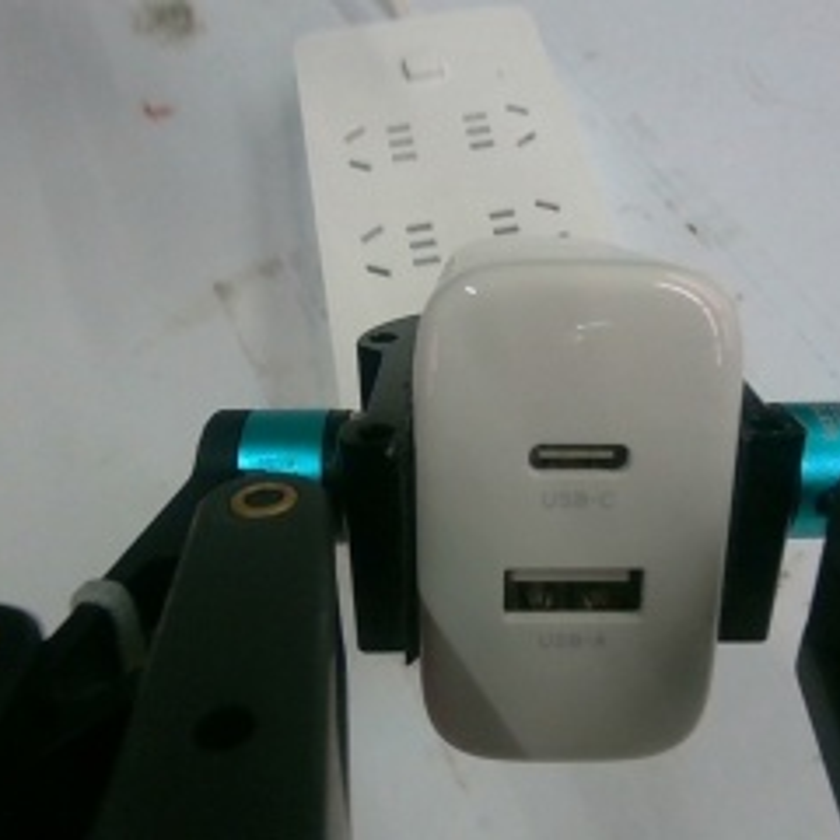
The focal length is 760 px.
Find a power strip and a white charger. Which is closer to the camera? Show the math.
Power strip: pixel (439, 127), depth ≈ 24.6 cm
White charger: pixel (579, 341), depth ≈ 7.6 cm
Comparison: 7.6 < 24.6
Answer: white charger
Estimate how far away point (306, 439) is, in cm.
8.5
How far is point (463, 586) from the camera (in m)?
0.083
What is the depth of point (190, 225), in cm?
26.6
